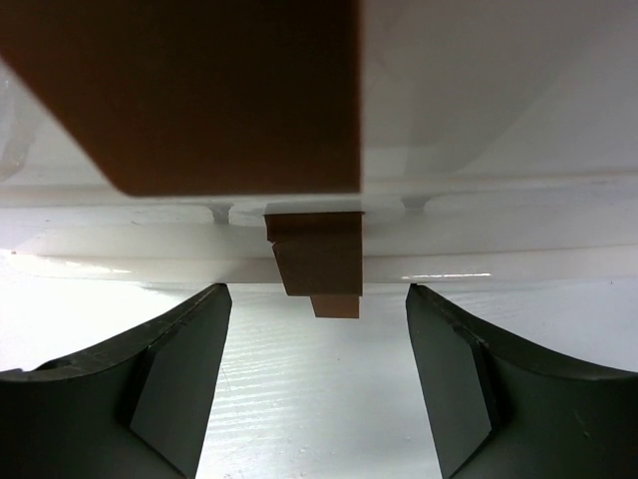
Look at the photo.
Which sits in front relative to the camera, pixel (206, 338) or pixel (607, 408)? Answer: pixel (607, 408)
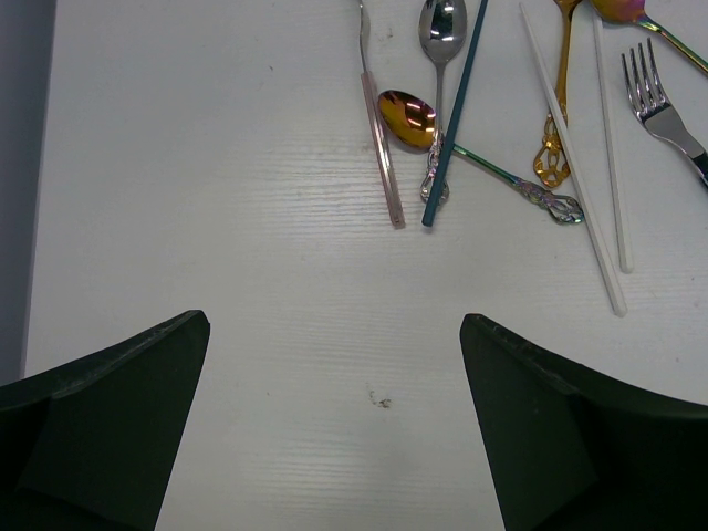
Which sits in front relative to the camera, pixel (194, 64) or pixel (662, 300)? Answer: pixel (662, 300)
